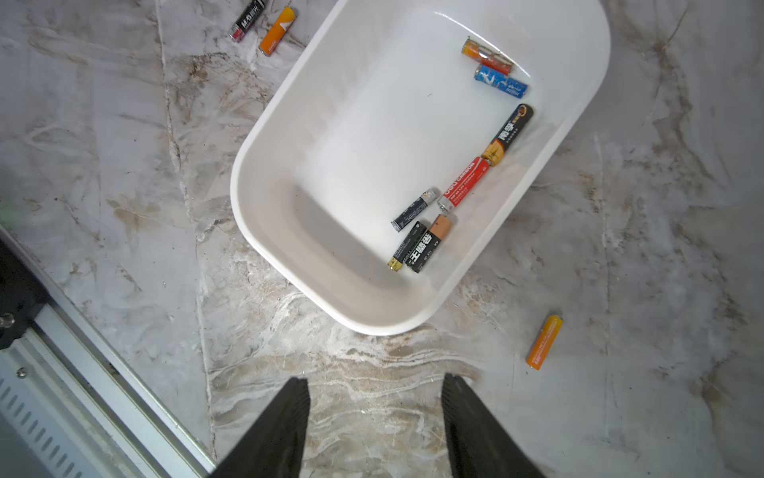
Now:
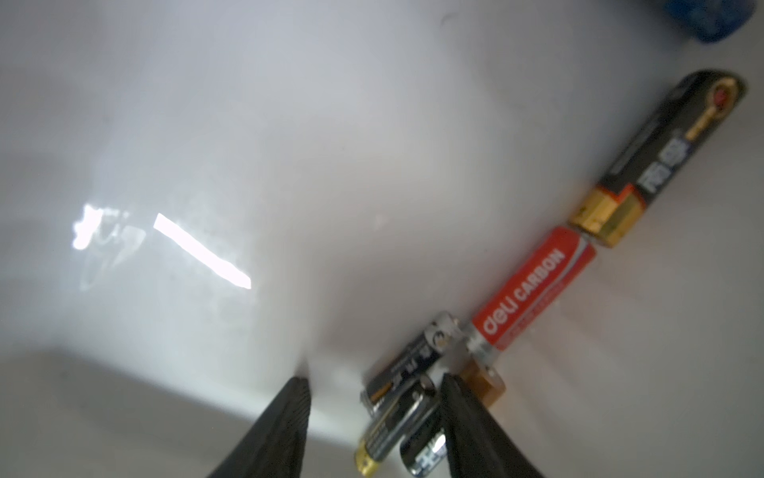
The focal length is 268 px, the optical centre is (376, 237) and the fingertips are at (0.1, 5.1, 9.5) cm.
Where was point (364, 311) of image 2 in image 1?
[397, 188]
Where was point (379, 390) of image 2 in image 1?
[402, 222]
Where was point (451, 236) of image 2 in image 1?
[433, 158]
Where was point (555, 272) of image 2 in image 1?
[475, 172]
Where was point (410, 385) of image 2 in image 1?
[415, 222]
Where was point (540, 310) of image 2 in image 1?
[470, 188]
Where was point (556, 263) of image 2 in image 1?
[474, 167]
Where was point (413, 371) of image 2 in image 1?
[416, 214]
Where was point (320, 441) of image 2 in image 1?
[375, 258]
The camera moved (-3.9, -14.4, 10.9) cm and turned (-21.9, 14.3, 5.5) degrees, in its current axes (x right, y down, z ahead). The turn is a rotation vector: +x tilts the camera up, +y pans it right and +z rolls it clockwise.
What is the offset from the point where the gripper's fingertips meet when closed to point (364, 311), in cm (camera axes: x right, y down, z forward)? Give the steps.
In image 1: (397, 188)
Lens distortion: small
With the camera's turn undone = (397, 188) rotated by (21.9, -14.3, -5.5) degrees = (315, 67)
Parallax in y = 67 - 311 = -244 px
Pixels from centre = 67 - 237 = -170 px
Depth = (focal length × move down - pixels from centre × move ahead) / parallax = (268 × (-14.4) - (-170) × 10.9) / (-244) = (-3859.2 - (-1853)) / (-244) = -2006.2 / (-244) = 8.2 cm
Right of the camera ≈ -0.4 cm
Down from the camera ≈ 2.1 cm
Offset = (right, down, depth) - fingertips = (-0.4, 2.1, 8.2) - (0.1, 5.1, 9.5) = (-0.5, -3.0, -1.3) cm
Is that point where the fingertips would close? no
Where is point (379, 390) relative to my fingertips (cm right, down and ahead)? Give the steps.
In image 1: (402, 222)
Lens distortion: small
With the camera's turn undone = (402, 222) rotated by (21.9, -14.3, -5.5) degrees = (326, 111)
Parallax in y = 111 - 390 = -279 px
Pixels from centre = 111 - 237 = -126 px
Depth = (focal length × move down - pixels from centre × move ahead) / parallax = (268 × (-14.4) - (-126) × 10.9) / (-279) = (-3859.2 - (-1373.4)) / (-279) = -2485.8 / (-279) = 8.9 cm
Right of the camera ≈ 0.1 cm
Down from the camera ≈ 4.8 cm
Offset = (right, down, depth) - fingertips = (0.1, 4.8, 8.9) - (0.1, 5.1, 9.5) = (0.0, -0.3, -0.6) cm
Is that point where the fingertips would close? yes
